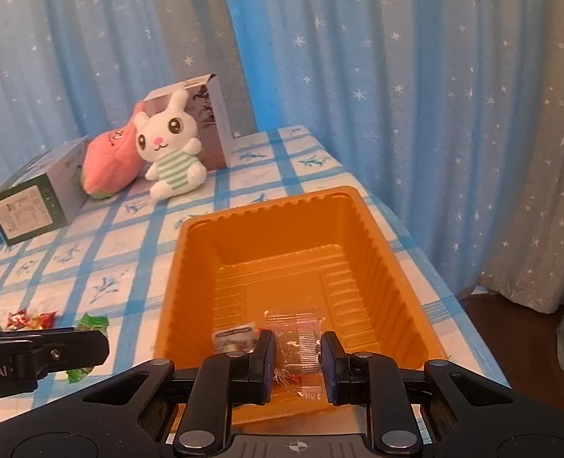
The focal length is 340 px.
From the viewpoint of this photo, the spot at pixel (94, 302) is 42.7 cm away.
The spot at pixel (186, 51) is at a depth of 73.2 cm.
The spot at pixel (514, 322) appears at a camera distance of 108.4 cm.
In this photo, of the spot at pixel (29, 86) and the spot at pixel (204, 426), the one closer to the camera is the spot at pixel (204, 426).
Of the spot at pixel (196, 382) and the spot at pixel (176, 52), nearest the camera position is the spot at pixel (196, 382).
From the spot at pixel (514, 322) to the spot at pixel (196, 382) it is 139.7 cm.
